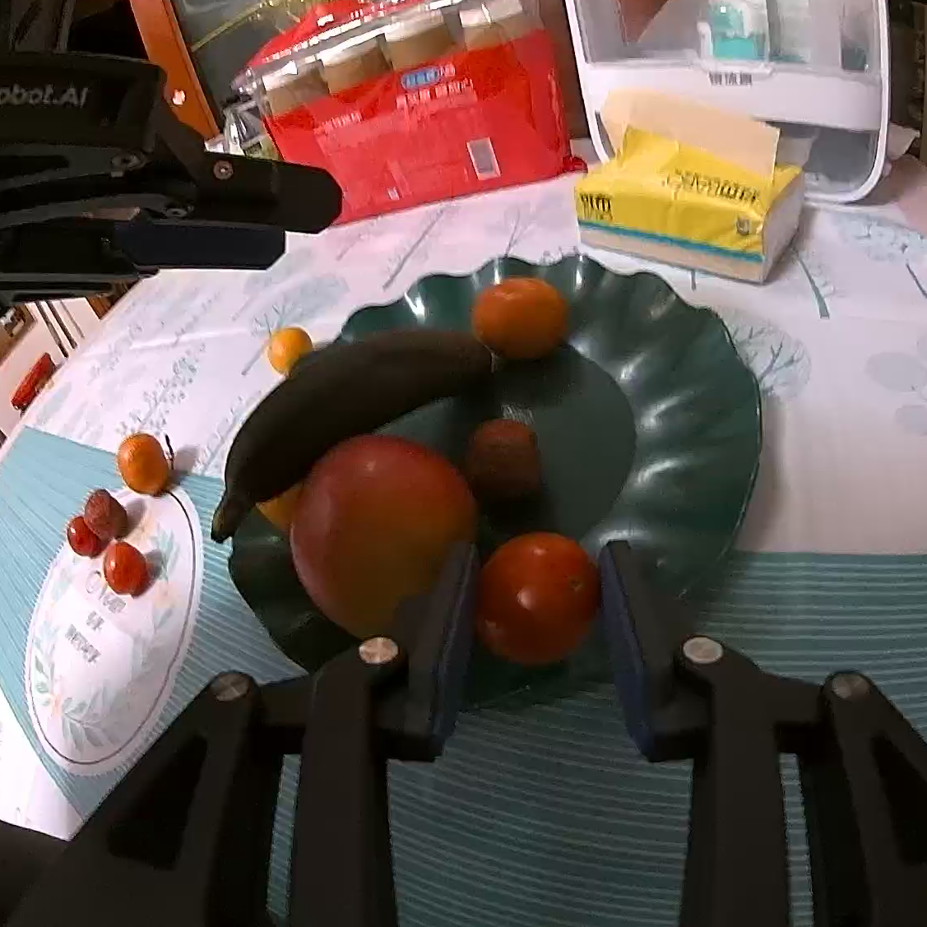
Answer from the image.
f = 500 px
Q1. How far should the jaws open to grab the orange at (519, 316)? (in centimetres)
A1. Close to 4.7 centimetres.

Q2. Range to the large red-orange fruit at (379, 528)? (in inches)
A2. Roughly 5.2 inches from the viewpoint.

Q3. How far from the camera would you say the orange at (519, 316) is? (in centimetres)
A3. It's roughly 23.5 centimetres from the lens.

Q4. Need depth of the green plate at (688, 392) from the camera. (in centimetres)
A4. Maybe 20.8 centimetres.

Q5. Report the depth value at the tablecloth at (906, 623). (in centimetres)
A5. Roughly 13.2 centimetres.

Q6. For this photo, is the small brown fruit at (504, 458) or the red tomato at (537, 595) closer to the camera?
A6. That would be the red tomato.

